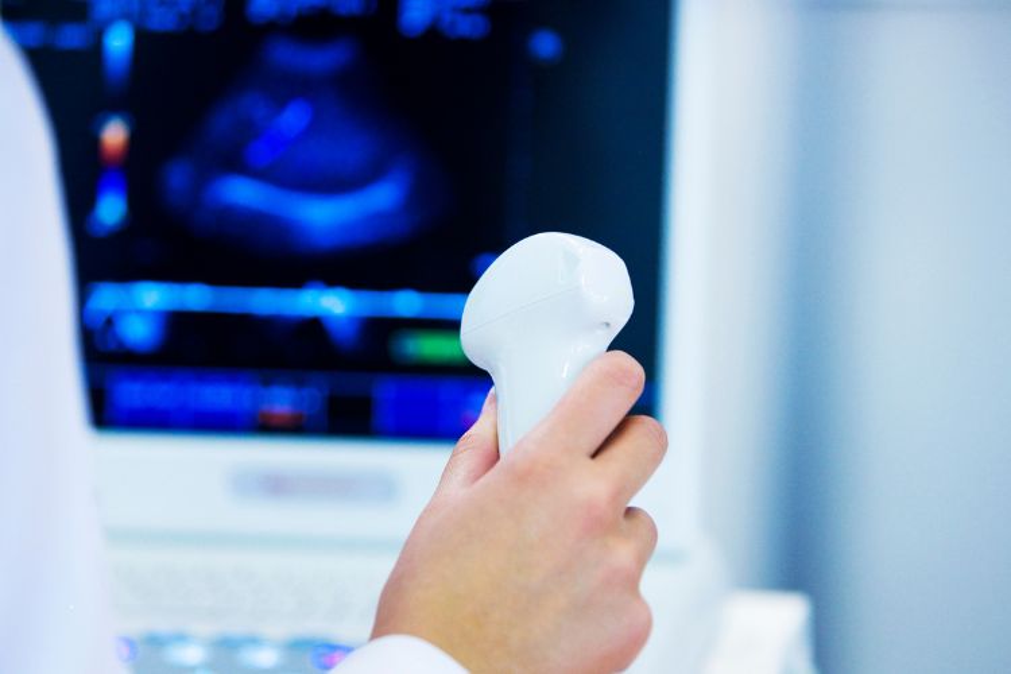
Q: What depth does the camera see the white plastic casing at pixel (543, 321) at?
A: 0.673 metres
Q: Find the distance between the point at (533, 469) and the camera.
A: 0.645 metres
Q: Which is nearer to the camera, would you say: the point at (55, 294) or the point at (593, 473)?
A: the point at (593, 473)
Q: Measure the straight-line distance from the point at (593, 473) to the white plastic casing at pixel (543, 321).
A: 0.059 metres
Q: What's the depth to the point at (507, 361)?
A: 0.683 metres
